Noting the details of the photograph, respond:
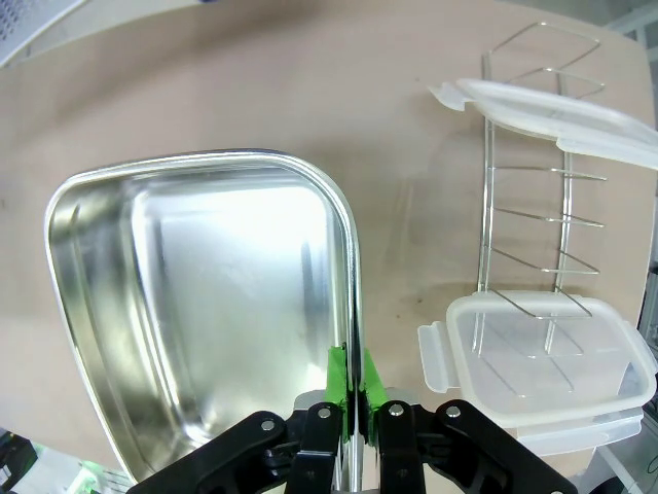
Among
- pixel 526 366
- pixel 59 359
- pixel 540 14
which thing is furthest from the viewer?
pixel 59 359

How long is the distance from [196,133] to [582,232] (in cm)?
40.1

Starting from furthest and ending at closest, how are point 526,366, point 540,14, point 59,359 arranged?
point 59,359
point 526,366
point 540,14

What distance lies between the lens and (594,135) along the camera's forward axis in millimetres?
156

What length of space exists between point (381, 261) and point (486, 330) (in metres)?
0.133

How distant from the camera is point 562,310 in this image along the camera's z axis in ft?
1.053

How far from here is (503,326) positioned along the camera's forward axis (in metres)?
0.352

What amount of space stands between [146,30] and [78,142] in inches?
5.64

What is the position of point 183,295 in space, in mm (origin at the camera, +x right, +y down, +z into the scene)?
(-133, 36, 321)

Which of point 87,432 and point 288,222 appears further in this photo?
point 87,432

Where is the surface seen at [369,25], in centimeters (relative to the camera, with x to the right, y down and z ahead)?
(3.7, -21.3, 29.8)

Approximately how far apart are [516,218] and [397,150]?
0.133 metres

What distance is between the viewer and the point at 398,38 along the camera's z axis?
0.984 feet

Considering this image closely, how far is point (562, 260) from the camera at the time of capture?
13.14 inches

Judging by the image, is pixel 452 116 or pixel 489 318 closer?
pixel 452 116

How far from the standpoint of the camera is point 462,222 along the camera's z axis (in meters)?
0.333

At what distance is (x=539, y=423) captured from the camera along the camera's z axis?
0.200 m

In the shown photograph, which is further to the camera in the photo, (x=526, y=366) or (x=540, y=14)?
(x=526, y=366)

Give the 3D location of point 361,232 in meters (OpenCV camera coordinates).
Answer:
(0.029, -0.022, 0.340)

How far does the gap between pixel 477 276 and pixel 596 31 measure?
12.22 inches

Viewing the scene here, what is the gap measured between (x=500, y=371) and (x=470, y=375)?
0.159 metres

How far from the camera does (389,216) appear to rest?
33.6 centimetres

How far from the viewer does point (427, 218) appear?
33.4 cm
